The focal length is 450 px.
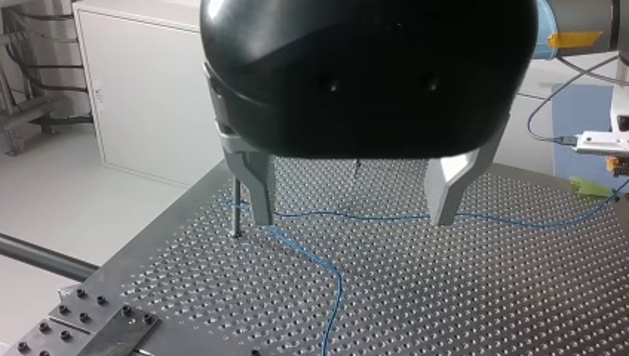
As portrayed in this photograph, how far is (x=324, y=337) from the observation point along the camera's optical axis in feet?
1.845

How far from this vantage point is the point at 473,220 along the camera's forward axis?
81.9 centimetres

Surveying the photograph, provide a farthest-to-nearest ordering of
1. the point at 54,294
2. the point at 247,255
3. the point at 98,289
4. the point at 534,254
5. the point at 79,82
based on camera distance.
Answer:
the point at 79,82 → the point at 54,294 → the point at 534,254 → the point at 247,255 → the point at 98,289

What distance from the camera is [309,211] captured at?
78.8 centimetres

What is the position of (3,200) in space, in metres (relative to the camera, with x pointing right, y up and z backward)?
(-1.255, -0.035, -1.792)

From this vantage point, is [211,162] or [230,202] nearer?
[230,202]

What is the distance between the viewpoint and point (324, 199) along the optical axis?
2.702 ft

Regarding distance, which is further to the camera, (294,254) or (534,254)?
(534,254)

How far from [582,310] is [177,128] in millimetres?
1584

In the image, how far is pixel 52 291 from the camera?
1460 mm

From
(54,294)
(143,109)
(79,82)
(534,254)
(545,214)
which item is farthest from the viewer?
(79,82)

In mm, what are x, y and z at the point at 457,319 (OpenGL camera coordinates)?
(187, -173, -612)

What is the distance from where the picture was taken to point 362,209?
809 mm

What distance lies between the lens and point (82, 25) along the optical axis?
5.657ft

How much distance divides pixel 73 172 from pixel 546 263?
1.930 m

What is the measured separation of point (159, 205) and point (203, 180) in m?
1.122

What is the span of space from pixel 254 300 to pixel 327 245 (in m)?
0.161

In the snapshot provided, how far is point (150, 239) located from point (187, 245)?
2.24 inches

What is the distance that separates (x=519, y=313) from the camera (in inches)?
24.94

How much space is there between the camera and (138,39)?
1.678 m

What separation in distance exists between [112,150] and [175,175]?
32.0cm

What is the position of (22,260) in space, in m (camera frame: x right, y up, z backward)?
(-0.439, -0.101, -0.669)
